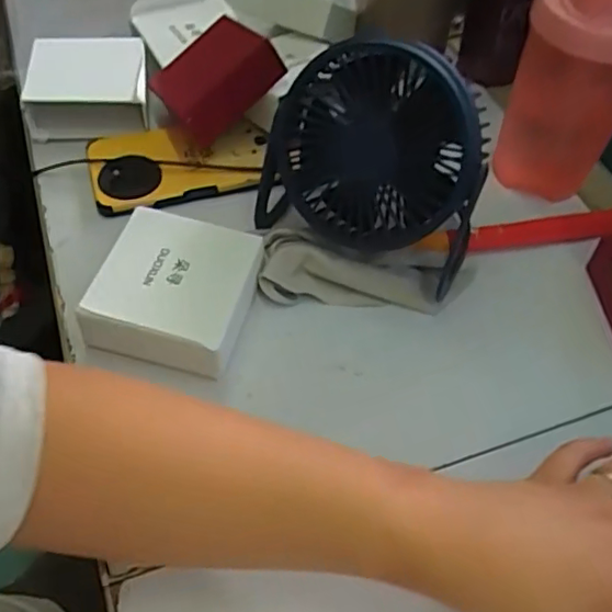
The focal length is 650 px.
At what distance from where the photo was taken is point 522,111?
0.48 metres

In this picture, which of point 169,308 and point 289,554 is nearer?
point 289,554

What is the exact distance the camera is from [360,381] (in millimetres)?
415

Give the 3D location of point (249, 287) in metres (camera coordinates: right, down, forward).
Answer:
(-0.037, -0.012, 0.419)

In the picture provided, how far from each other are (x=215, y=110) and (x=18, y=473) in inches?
13.12

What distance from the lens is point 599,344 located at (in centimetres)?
43.5

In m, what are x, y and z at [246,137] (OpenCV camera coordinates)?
(-0.050, -0.140, 0.534)

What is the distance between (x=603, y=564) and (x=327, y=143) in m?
0.28

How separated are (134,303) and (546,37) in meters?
0.31

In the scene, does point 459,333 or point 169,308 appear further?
point 459,333

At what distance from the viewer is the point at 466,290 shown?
457 mm

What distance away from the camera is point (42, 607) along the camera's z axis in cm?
45.0

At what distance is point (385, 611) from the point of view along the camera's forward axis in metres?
0.32

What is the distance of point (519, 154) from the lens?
498 millimetres

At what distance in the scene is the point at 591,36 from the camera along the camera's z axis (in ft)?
1.31

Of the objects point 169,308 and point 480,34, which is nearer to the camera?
point 169,308

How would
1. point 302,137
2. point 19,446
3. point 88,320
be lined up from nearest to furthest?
point 19,446, point 88,320, point 302,137

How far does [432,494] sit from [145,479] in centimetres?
12.0

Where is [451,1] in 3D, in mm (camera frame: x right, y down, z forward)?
(134, -280, 596)

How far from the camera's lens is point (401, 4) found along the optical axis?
1.928 ft

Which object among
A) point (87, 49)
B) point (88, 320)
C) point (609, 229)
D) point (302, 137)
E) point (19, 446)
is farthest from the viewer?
point (87, 49)

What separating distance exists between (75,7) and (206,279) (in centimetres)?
48.0

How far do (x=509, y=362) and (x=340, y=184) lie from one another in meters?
0.16
